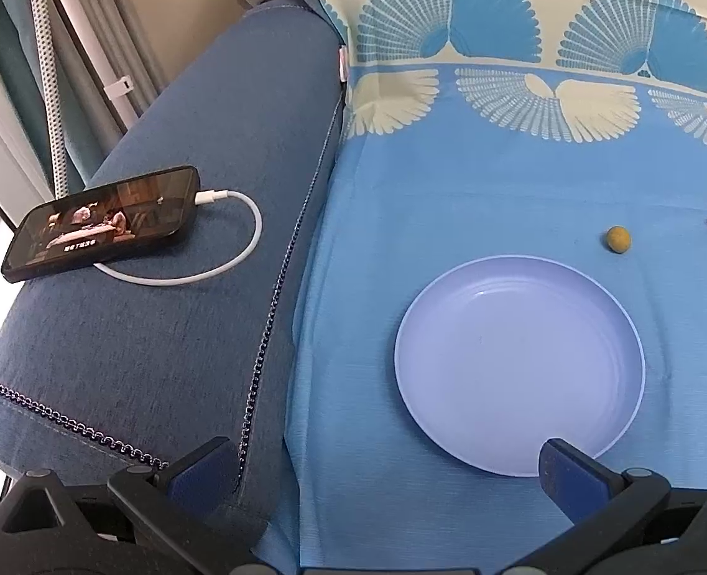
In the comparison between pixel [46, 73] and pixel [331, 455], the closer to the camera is pixel [331, 455].
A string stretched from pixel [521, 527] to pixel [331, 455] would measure 0.15m.
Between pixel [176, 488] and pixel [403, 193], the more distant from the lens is pixel [403, 193].
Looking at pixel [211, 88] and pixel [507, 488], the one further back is pixel [211, 88].
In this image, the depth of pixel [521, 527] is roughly 0.27m.
